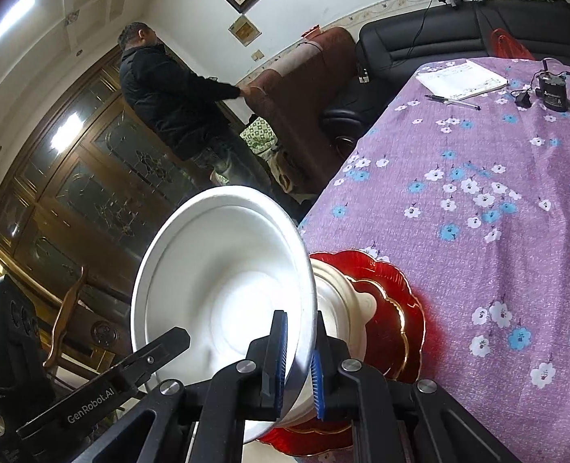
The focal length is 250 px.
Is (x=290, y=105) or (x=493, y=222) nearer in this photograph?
(x=493, y=222)

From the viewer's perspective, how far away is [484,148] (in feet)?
0.844

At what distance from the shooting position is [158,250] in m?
0.172

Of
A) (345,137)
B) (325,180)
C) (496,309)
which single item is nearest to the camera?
(496,309)

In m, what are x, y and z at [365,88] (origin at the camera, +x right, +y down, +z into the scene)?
(0.457, -0.850, 1.245)

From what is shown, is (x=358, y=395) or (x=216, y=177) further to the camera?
(x=216, y=177)

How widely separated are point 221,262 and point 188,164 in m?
3.091

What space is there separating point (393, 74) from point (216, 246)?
1561 millimetres

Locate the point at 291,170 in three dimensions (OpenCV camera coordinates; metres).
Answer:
(0.038, -0.398, 1.605)

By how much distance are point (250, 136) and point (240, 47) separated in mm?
1126

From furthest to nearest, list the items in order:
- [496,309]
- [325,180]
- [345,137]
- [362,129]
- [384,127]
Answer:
[325,180] → [345,137] → [362,129] → [384,127] → [496,309]

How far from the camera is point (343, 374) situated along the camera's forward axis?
0.224 feet

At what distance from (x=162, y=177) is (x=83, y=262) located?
143.2 centimetres

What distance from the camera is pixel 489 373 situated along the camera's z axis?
0.404ft

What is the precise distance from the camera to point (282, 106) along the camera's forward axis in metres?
1.211

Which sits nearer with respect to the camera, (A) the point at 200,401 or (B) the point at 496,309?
(A) the point at 200,401

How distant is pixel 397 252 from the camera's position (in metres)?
0.261

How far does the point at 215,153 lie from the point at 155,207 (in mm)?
1990

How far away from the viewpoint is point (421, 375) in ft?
0.532

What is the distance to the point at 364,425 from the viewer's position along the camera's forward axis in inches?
1.83

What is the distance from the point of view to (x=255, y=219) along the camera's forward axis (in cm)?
14.7

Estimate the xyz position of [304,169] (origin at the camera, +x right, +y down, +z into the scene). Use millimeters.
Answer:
(121, -391, 1550)

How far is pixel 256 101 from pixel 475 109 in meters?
1.140
